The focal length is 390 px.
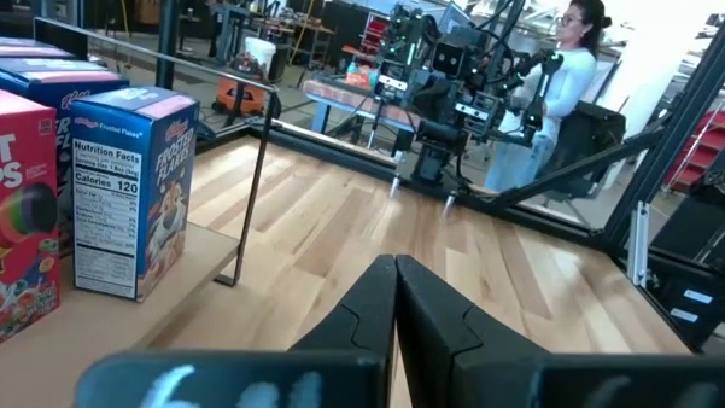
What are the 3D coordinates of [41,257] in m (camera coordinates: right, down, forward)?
(-0.172, 0.029, 0.207)

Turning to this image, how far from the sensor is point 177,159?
0.820 feet

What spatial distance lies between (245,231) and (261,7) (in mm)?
4186

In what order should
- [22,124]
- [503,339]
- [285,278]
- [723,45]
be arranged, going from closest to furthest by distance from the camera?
[503,339], [22,124], [285,278], [723,45]

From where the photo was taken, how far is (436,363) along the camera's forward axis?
0.069 metres

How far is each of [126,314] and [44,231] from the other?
2.68 inches

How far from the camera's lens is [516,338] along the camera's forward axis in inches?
2.45

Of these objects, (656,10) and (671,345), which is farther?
(656,10)

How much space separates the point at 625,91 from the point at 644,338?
4240 mm

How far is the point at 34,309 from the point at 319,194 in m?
0.416

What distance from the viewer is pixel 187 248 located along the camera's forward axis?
12.43 inches

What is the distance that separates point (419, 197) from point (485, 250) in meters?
0.179

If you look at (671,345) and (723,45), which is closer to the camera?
(671,345)

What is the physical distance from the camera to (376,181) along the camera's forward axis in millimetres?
736

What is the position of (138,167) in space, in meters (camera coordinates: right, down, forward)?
(-0.121, -0.020, 0.211)

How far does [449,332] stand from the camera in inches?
2.54

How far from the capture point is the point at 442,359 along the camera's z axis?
0.065 metres

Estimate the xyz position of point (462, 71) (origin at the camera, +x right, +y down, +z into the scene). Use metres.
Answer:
(0.143, -0.189, 0.559)

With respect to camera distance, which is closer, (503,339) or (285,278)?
(503,339)

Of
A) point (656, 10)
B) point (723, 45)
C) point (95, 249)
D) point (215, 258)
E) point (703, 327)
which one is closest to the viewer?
point (95, 249)

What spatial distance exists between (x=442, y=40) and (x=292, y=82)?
3706 mm

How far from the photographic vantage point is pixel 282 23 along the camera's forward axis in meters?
3.943

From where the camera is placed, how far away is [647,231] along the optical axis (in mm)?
670
